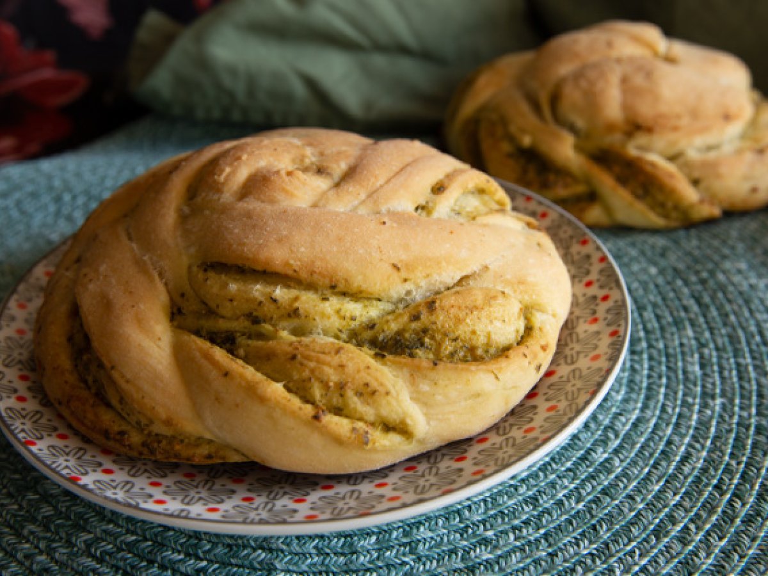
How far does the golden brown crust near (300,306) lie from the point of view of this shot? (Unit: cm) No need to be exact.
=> approximately 37 cm
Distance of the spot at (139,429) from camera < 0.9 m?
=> yes
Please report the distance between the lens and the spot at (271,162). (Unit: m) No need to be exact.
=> approximately 0.40 m
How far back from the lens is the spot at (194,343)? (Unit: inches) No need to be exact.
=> approximately 14 in
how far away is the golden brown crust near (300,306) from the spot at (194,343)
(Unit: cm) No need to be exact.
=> approximately 3 cm
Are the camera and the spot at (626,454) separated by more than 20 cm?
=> yes
